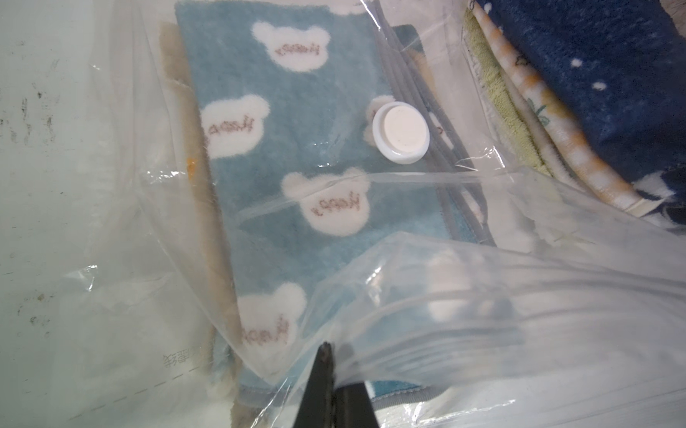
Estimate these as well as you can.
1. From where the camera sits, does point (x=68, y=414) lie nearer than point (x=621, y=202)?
Yes.
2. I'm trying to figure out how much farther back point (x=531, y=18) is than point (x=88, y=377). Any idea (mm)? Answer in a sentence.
My estimate is 110 mm.
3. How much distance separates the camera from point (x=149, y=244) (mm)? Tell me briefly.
208 mm, roughly.
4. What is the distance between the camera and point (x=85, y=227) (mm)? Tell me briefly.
202 mm.
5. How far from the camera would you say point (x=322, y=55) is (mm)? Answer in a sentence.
Point (x=322, y=55) sits about 196 mm away.
